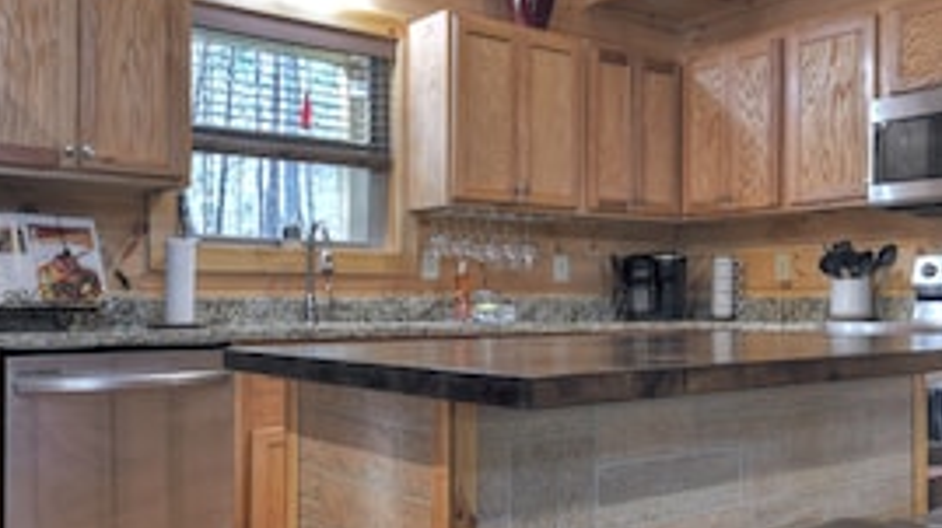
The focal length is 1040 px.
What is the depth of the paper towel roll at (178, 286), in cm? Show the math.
Edge pixels: (181, 235), (179, 327)
True span ≈ 30.4 cm
Span in the image = √((181 − 179)² + (327 − 235)²) = 92 px
Distance = focal length × true span ÷ span in the image = 1040 × 30.4 ÷ 92 = 343.7 cm
